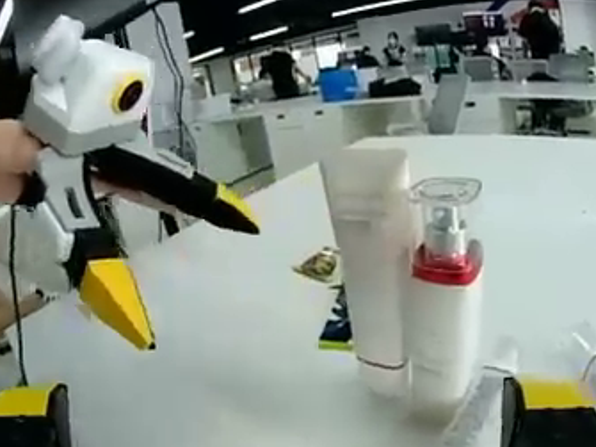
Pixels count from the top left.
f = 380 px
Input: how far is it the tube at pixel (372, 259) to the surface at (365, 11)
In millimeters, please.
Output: 6039 mm
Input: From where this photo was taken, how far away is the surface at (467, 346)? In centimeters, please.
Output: About 20.2 cm.
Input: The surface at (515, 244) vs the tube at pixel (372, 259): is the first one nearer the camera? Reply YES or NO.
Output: NO.
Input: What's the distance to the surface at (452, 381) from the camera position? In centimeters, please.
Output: 21.1 cm, roughly.
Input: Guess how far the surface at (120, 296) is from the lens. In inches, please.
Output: Maybe 6.4 in.
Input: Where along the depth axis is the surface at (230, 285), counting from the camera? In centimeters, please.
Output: Approximately 48.3 cm.
